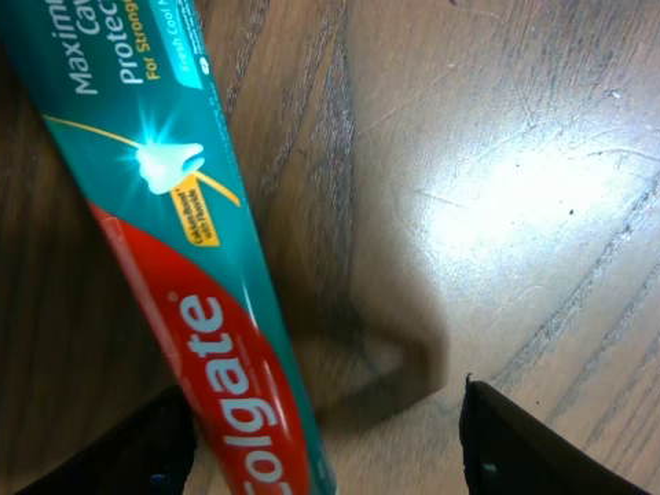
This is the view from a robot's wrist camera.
Query: Would you say point (255, 371) or point (422, 448) is farther from the camera?
Result: Point (422, 448)
Query: From where this photo was taken, how far away is point (224, 149) in inches?
Result: 2.8 inches
Query: Next: depth of point (374, 395) minus depth of point (329, 52). (in inches)
Result: 1.0 inches
Query: Camera-to-point (484, 227) range in inches?
Result: 3.7 inches
Query: What's the range from the camera to point (591, 178) in inches?
Result: 3.6 inches
Query: What is the direct line distance between point (374, 395) and point (422, 448) in inches?
Result: 0.8 inches
